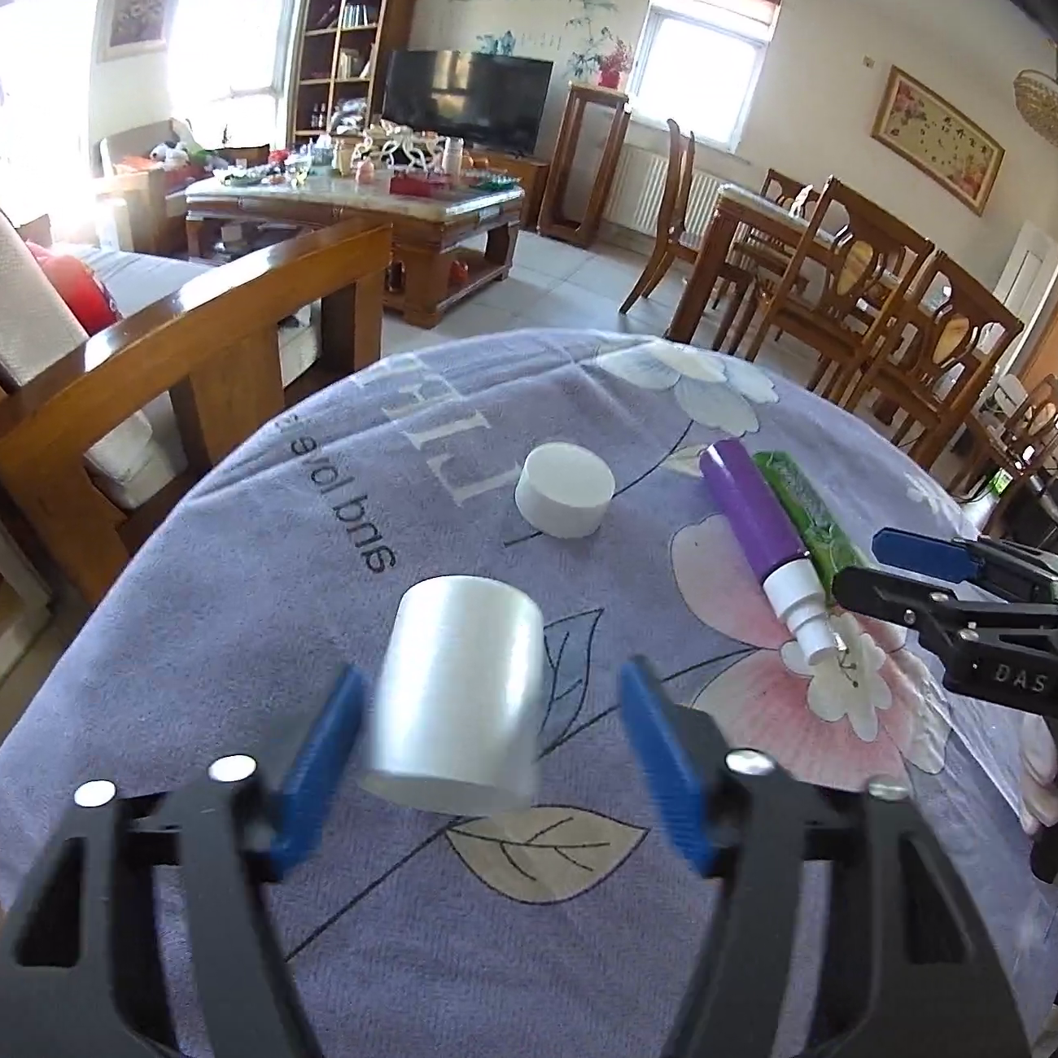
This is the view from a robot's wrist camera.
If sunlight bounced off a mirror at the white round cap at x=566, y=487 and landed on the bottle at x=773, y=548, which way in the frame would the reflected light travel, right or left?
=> right
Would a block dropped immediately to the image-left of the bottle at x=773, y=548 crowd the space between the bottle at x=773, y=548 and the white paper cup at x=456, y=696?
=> yes
